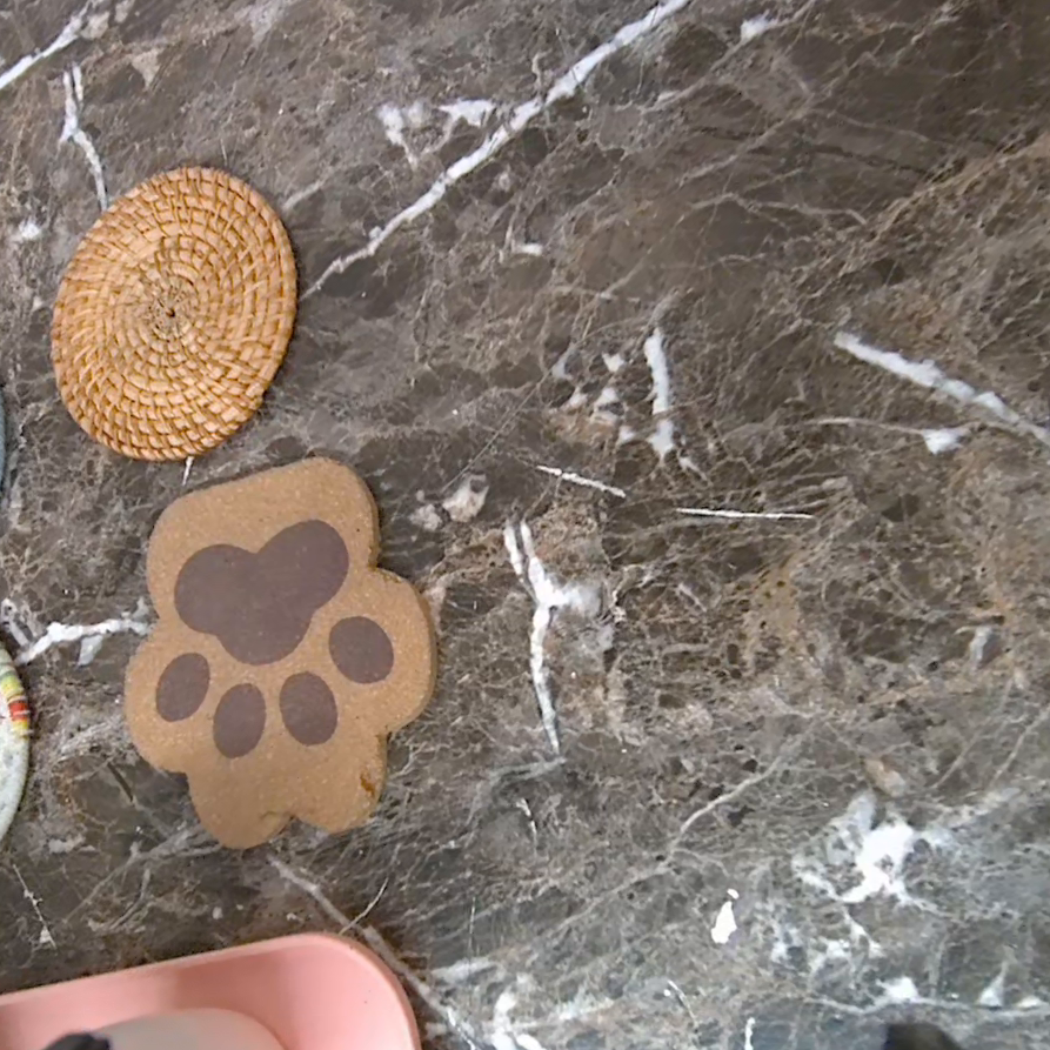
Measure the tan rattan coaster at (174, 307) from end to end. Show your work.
Actual span ≈ 10.6 cm
Edges: (108, 446), (241, 181)
Span in pixels = √((241 - 108)² + (446 - 181)²) = 297 px
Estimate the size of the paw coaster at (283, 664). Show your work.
Actual span ≈ 11.9 cm
Edges: (223, 486), (323, 829)
Span in pixels = √((323 - 223)² + (829 - 486)²) = 357 px
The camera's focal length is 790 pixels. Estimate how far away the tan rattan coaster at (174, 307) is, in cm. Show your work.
Depth = focal length × actual span / span in pixels = 790 × 10.6 / 297 = 28.2 cm
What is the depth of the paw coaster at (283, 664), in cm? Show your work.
Depth = focal length × actual span / span in pixels = 790 × 11.9 / 357 = 26.3 cm
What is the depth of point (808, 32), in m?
0.25
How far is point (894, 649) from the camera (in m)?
0.23
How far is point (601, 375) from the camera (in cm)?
25.7
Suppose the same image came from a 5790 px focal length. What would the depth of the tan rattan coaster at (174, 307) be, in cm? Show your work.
Depth = focal length × actual span / span in pixels = 5790 × 10.6 / 297 = 206.6 cm
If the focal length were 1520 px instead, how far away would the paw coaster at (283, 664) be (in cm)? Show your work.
Depth = focal length × actual span / span in pixels = 1520 × 11.9 / 357 = 50.7 cm
